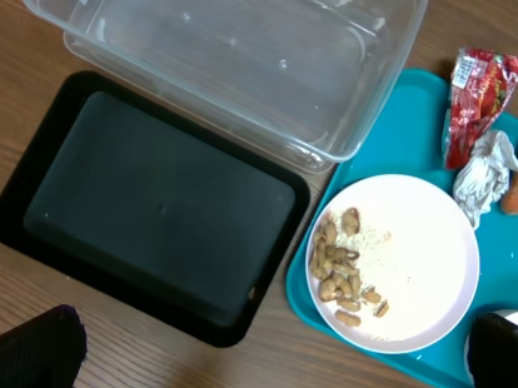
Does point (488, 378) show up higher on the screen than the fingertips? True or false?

false

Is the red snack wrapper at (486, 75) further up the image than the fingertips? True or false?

true

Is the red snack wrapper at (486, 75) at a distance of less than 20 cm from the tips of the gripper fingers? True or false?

false

